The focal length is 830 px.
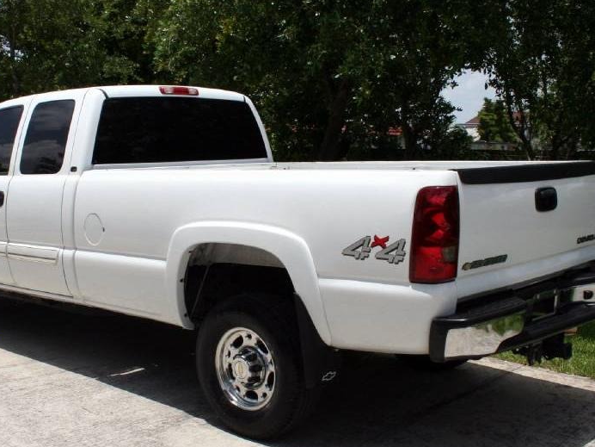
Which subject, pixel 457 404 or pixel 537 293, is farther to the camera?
pixel 457 404

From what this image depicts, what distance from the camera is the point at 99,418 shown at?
198 inches

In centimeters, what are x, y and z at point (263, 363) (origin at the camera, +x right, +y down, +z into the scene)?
(-19, 78, 461)

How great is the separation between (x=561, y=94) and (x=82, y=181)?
8.61 metres

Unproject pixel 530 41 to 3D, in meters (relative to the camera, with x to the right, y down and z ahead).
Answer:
(3.06, -2.39, 11.18)

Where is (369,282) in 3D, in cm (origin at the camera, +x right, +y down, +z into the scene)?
(35, 29, 403)

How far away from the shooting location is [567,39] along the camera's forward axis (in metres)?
11.8

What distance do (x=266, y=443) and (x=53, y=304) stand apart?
2.29 metres

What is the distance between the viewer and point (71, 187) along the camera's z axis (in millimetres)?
5513

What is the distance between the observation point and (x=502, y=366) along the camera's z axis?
20.6 ft

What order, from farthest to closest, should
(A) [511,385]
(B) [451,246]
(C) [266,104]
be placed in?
(C) [266,104]
(A) [511,385]
(B) [451,246]

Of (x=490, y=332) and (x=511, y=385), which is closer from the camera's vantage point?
(x=490, y=332)

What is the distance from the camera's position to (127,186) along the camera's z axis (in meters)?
5.11

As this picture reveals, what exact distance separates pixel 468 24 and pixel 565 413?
5354 mm

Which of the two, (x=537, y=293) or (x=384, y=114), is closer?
(x=537, y=293)

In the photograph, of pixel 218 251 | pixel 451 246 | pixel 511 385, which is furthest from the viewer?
pixel 511 385

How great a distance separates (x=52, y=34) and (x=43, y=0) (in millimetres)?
790

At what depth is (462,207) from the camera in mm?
3945

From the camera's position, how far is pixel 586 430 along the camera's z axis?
16.2 ft

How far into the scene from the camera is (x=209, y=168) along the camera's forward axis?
17.9ft

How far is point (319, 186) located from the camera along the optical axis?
4.18 m

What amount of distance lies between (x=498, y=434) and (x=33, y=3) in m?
12.9

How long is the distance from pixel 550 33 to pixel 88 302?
8.25 metres
